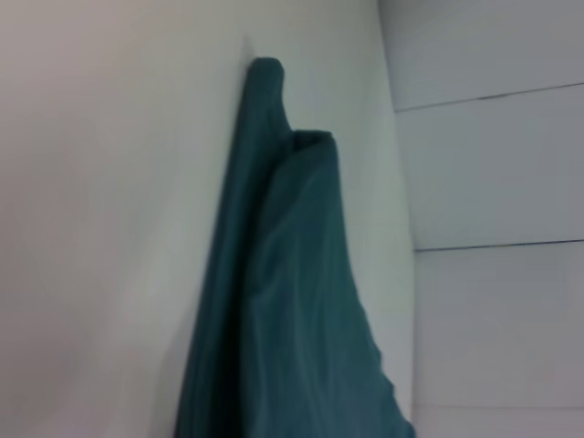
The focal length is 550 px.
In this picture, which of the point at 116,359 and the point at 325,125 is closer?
the point at 116,359

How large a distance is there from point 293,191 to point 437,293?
3.125 ft

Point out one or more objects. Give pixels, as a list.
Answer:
- blue shirt (292, 302)

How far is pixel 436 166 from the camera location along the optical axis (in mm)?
1086

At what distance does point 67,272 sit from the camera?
0.485 ft

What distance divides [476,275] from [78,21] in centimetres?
112.1

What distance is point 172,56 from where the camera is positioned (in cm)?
21.3

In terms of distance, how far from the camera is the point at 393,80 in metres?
0.979

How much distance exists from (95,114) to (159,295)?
0.210 feet

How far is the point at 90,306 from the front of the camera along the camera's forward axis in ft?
0.512

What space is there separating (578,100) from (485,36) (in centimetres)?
20.3

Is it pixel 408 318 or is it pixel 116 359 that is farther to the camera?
pixel 408 318

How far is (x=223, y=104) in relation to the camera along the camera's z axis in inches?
10.14

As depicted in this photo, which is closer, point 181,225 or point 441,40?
point 181,225

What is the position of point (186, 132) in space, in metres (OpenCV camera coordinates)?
(-0.039, -0.036, 0.219)

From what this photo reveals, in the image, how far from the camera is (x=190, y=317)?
0.212 metres

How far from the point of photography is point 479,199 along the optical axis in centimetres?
112.3

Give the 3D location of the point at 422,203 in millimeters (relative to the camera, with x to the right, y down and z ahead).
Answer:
(282, -41, 1154)
